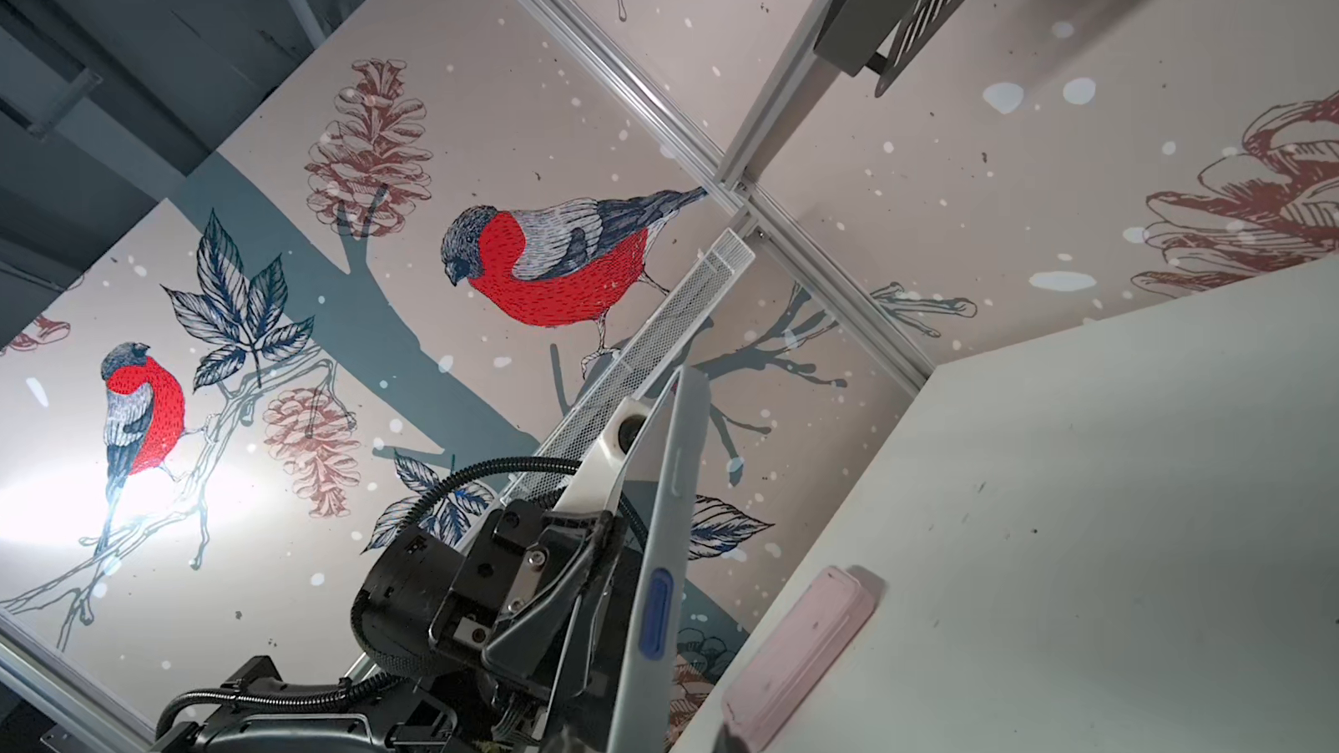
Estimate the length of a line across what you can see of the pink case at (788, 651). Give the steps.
Physical span ≈ 7.0 cm
Edges: (769, 637), (820, 677)
Apparent span = √((820 - 769)² + (677 - 637)²) = 65 px
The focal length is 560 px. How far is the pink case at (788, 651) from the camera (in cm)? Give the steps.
Distance = focal length × physical span / apparent span = 560 × 7.0 / 65 = 60.3 cm
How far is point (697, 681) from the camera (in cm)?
82.1
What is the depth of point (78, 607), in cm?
68.7
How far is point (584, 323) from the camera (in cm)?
82.1
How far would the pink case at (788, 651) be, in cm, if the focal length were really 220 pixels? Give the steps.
Distance = focal length × physical span / apparent span = 220 × 7.0 / 65 = 23.7 cm
